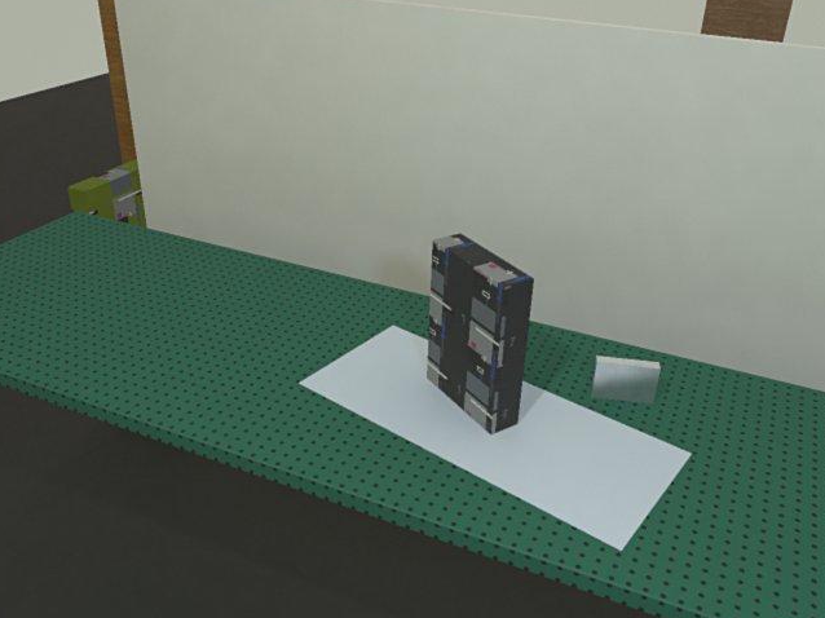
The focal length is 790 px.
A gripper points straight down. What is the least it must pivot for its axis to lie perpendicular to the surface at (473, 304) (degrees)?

90

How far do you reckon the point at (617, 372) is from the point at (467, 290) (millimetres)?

291

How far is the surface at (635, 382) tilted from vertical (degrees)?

0

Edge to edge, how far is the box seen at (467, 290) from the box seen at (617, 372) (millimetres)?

145

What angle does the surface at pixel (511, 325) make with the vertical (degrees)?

0

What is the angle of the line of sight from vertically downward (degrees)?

60

